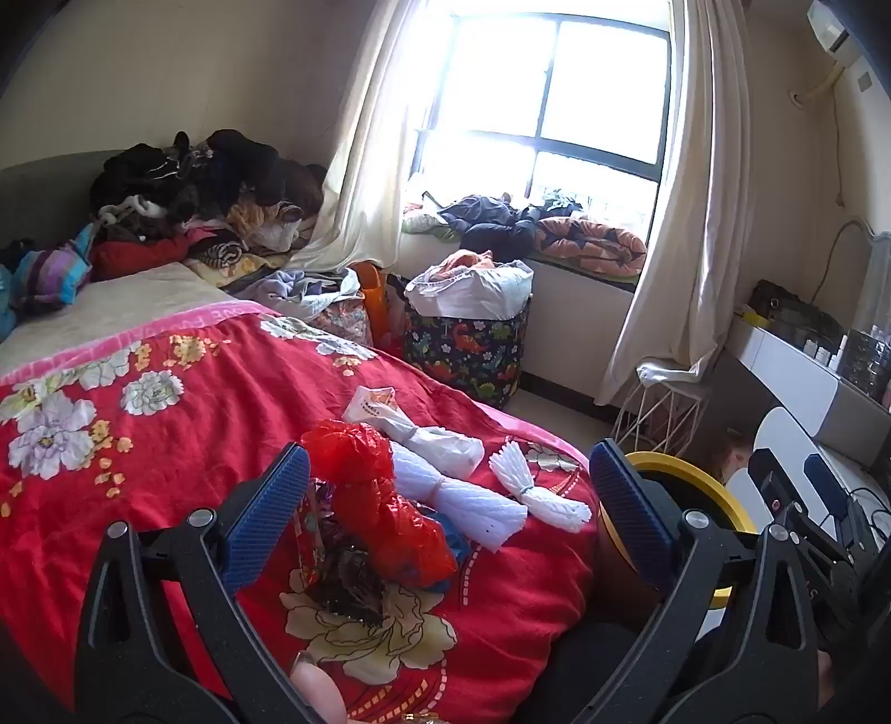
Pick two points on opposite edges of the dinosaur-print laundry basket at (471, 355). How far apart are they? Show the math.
True size: about 50.4 cm
Edges: (404, 335), (522, 353)
Size in the image = sqrt((522 - 404)^2 + (353 - 335)^2) = 119 px
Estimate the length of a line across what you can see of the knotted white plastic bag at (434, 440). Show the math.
True size: about 15.8 cm
Edges: (353, 396), (478, 464)
Size in the image = sqrt((478 - 353)^2 + (464 - 396)^2) = 142 px
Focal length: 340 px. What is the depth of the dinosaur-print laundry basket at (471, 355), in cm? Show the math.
Distance = focal length * true size / size in the image = 340 * 50.4 / 119 = 144.0 cm
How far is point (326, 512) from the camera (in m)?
0.25
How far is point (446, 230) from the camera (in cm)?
173.3
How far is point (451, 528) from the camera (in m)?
0.26
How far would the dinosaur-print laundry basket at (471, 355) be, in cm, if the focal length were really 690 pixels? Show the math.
Distance = focal length * true size / size in the image = 690 * 50.4 / 119 = 292.2 cm
